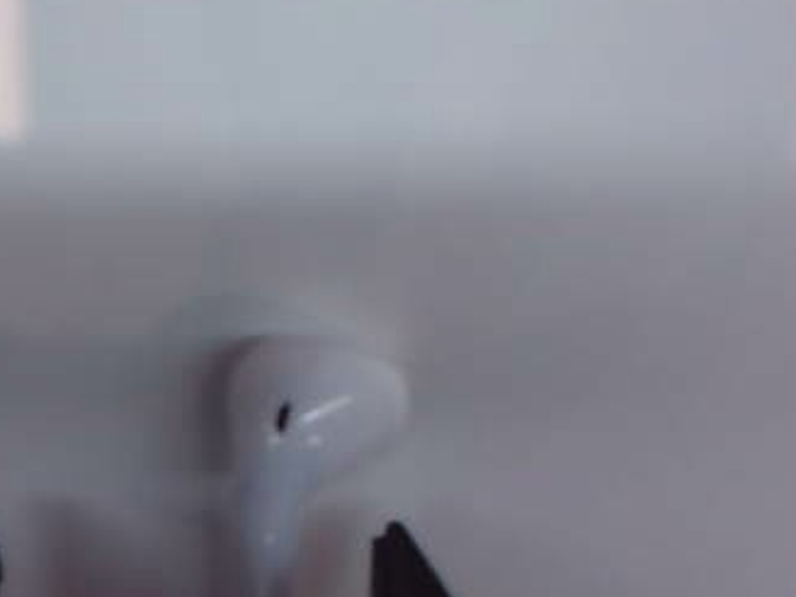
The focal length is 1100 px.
how far forward along the approach axis is the lone wireless earphone at x=282, y=481 relative to the finger tips
No need to be exact. Reply in plain English. The approach-axis offset between the TCP and the lone wireless earphone at x=282, y=481 is 1 centimetre.
